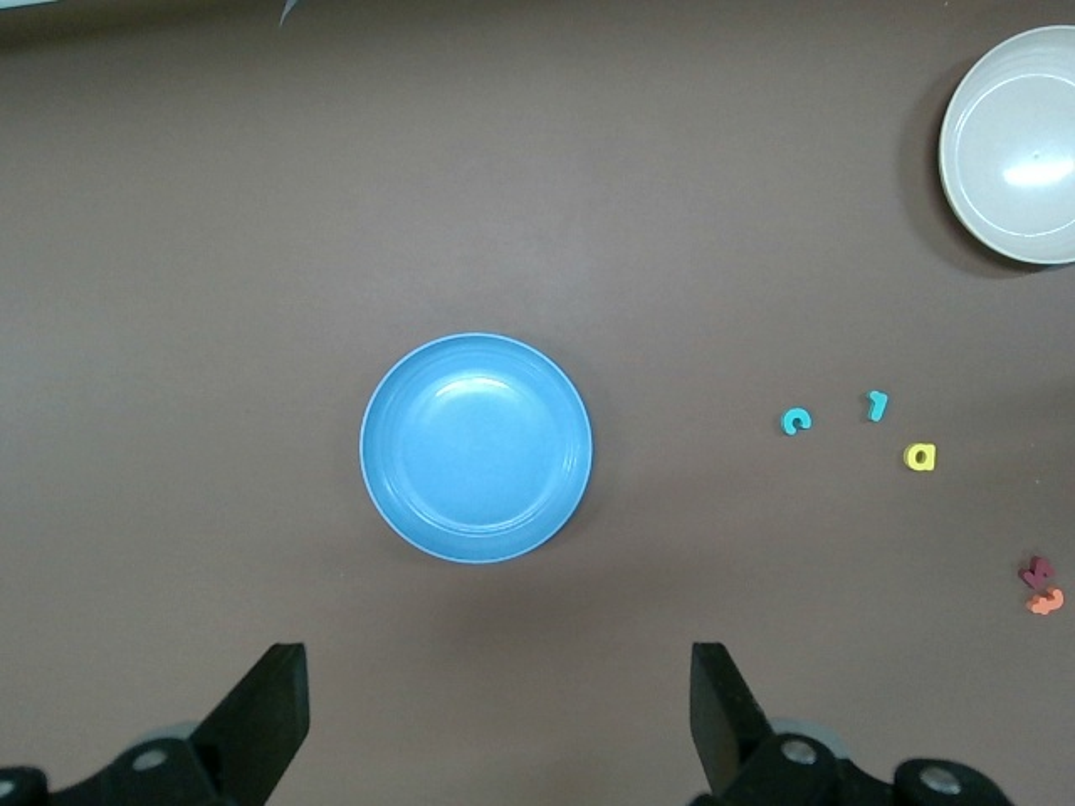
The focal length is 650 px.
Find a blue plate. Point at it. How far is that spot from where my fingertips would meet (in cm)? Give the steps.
Where the fingertips would meet: at (501, 656), depth ≈ 16.4 cm
Blue plate: at (476, 444), depth ≈ 57.5 cm
Forward = object depth - fingertip depth = 57.5 - 16.4 = 41.1 cm
Right of the fingertips ≈ -4.8 cm
Down from the fingertips ≈ -3.2 cm
Straight-line distance = √(forward² + right² + down²) = √(41.1² + (-4.8)² + (-3.2)²) = 41.5 cm
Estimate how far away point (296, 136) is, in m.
0.562
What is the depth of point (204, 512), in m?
0.579
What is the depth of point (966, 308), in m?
0.581
